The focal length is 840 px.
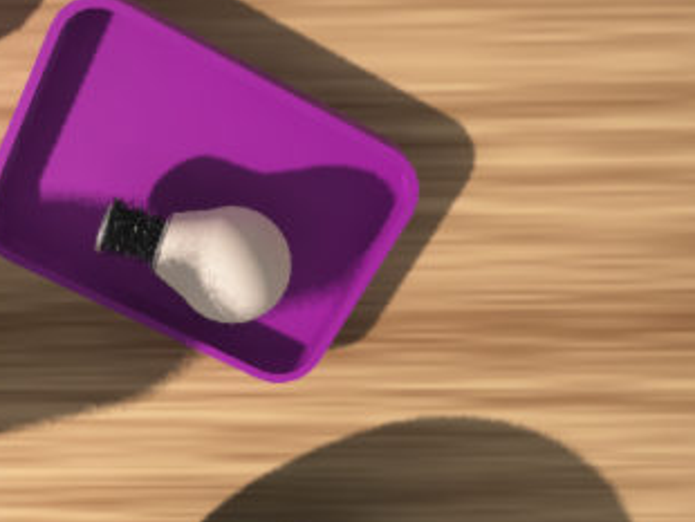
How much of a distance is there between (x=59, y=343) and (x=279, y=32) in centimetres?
11.7

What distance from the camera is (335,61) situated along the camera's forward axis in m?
0.233

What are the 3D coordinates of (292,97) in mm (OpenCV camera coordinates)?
(-15, -43, 222)

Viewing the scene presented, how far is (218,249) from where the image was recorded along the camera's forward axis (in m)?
0.216

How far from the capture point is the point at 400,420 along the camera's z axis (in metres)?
0.276

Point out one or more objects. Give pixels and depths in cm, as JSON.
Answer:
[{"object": "tray", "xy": [182, 153], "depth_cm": 23.5}, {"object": "bulb", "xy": [205, 256], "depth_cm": 21.6}]

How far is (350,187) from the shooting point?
0.243m

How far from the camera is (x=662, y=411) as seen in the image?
0.925 ft

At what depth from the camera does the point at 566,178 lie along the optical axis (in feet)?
0.822

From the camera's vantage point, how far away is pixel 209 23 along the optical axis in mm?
226

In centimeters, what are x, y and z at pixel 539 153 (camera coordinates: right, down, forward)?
(5.4, -3.0, 24.7)

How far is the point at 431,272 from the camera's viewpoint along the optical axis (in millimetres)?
258
